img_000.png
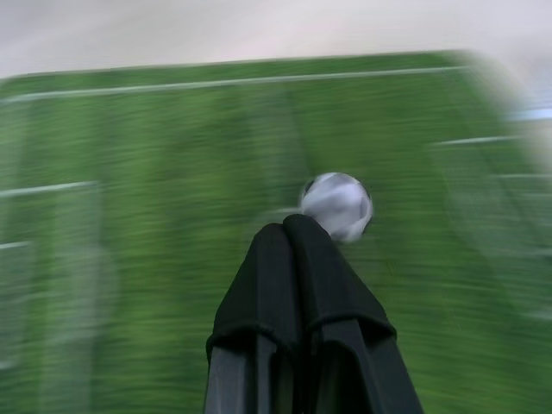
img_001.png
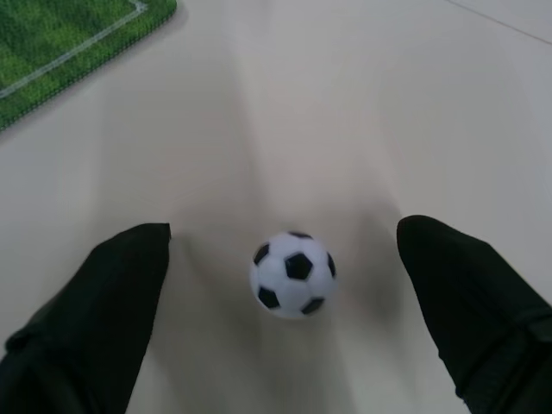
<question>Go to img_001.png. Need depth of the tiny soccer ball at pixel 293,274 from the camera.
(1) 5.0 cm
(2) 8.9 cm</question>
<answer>(2) 8.9 cm</answer>
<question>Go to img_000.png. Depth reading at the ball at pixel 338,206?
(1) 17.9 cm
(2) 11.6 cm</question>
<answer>(2) 11.6 cm</answer>
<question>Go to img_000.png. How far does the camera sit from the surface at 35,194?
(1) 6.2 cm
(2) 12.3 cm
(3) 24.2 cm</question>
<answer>(2) 12.3 cm</answer>
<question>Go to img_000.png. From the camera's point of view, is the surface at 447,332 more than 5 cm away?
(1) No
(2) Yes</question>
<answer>(2) Yes</answer>
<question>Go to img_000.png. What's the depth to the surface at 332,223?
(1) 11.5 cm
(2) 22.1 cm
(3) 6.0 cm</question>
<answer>(1) 11.5 cm</answer>
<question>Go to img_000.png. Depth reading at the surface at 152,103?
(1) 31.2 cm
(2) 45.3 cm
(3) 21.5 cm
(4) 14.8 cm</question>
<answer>(4) 14.8 cm</answer>
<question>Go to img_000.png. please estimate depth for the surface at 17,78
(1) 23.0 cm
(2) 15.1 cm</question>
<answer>(2) 15.1 cm</answer>
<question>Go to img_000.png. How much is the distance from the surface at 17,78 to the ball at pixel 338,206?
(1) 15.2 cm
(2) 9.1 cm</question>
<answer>(1) 15.2 cm</answer>
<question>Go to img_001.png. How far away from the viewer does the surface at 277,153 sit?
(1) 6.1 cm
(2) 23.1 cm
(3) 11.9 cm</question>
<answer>(3) 11.9 cm</answer>
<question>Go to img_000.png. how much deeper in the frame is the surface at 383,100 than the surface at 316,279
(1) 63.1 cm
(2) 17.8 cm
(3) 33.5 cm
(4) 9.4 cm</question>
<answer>(4) 9.4 cm</answer>
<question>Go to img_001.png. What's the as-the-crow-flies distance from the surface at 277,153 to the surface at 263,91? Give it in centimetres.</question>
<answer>2.7 cm</answer>
